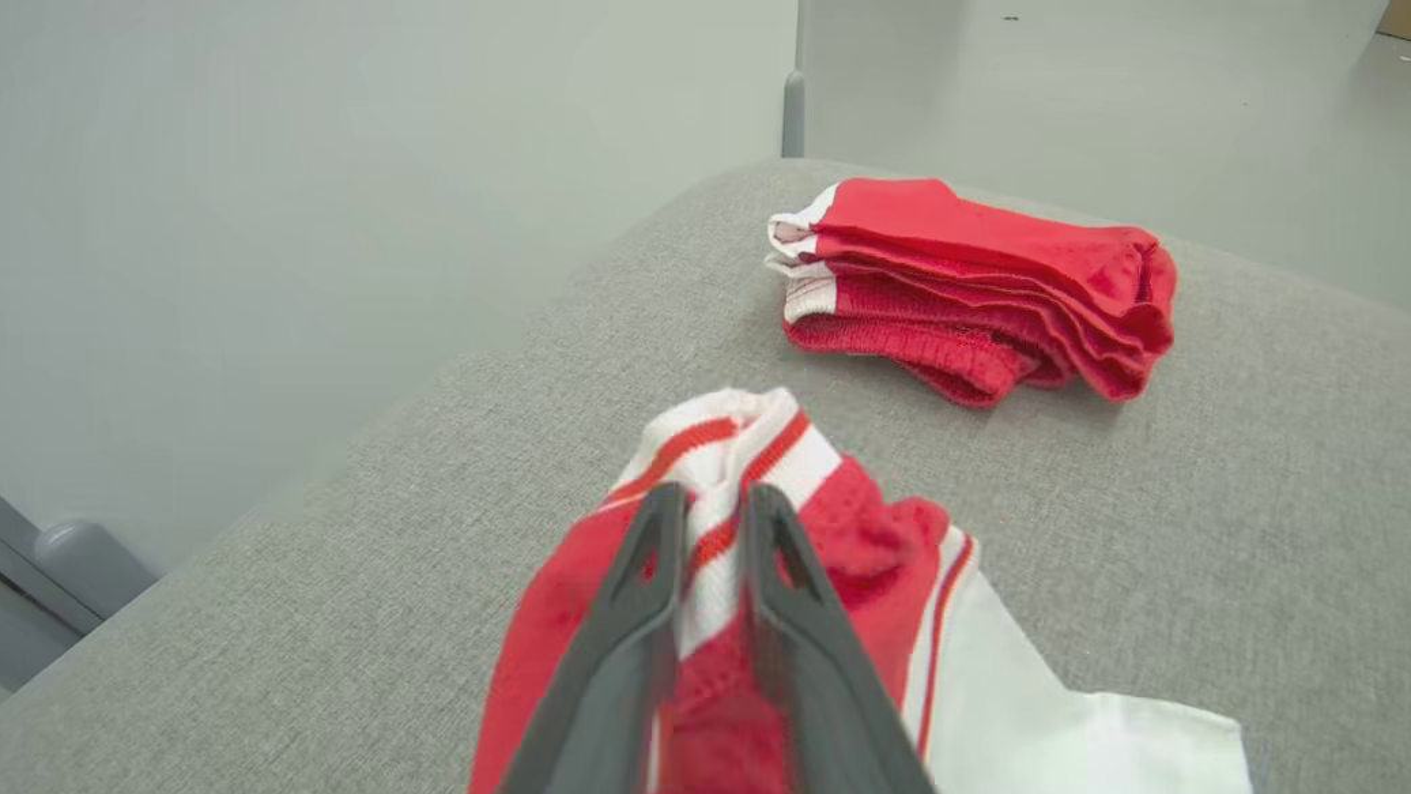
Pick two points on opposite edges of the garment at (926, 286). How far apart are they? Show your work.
Physical size ≈ 15.4 cm
Edges: (771, 249), (1170, 345)
Size in the image = sqrt((1170 - 771)^2 + (345 - 249)^2) = 410 px
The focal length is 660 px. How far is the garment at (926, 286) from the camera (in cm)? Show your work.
Depth = focal length * physical size / size in the image = 660 * 15.4 / 410 = 24.8 cm
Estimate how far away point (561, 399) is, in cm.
29.0
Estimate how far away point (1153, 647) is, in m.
0.199
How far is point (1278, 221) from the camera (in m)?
1.249
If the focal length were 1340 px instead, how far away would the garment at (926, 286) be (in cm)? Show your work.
Depth = focal length * physical size / size in the image = 1340 * 15.4 / 410 = 50.3 cm
